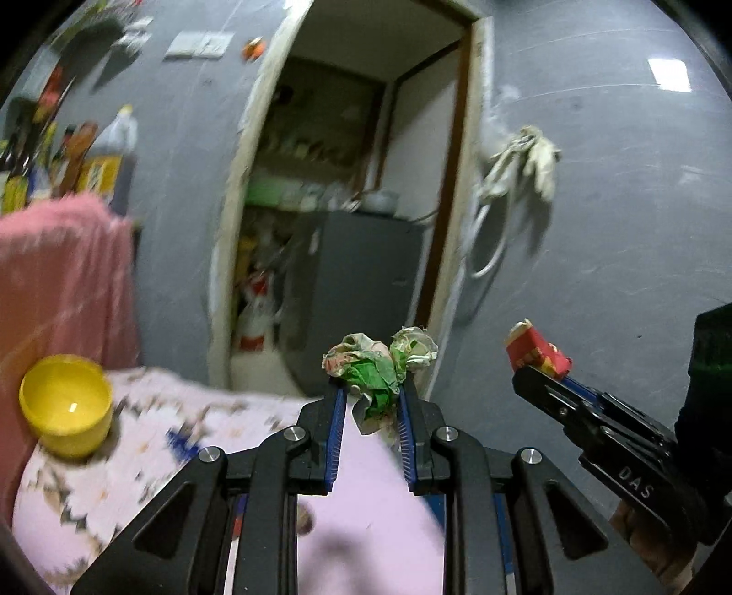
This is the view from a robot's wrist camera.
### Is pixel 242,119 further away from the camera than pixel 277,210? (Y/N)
N.

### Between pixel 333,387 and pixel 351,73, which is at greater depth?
Pixel 351,73.

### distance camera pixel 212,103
47.2 centimetres.

